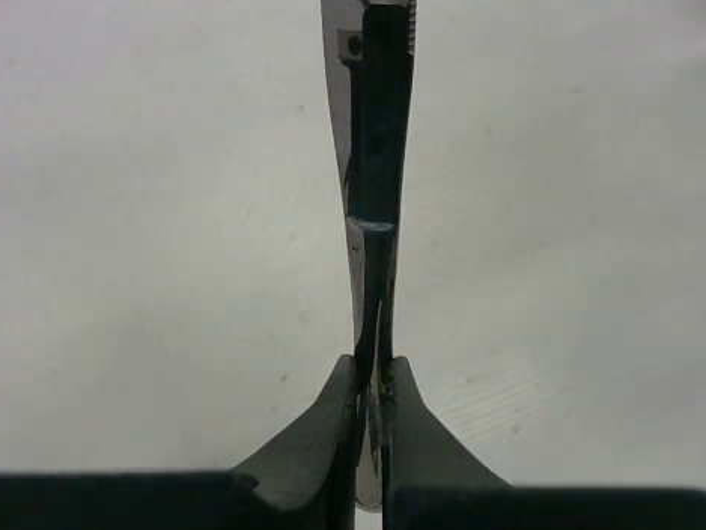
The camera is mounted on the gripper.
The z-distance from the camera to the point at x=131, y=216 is 27.9 cm.
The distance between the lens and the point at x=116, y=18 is 29.2 cm.
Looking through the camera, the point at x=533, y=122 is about 32.4 cm away.
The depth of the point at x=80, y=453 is 26.0 cm.
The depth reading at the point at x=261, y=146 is 29.5 cm.
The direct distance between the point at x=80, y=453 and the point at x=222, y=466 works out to 6.0 cm.
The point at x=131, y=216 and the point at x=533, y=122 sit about 21.4 cm from each other.
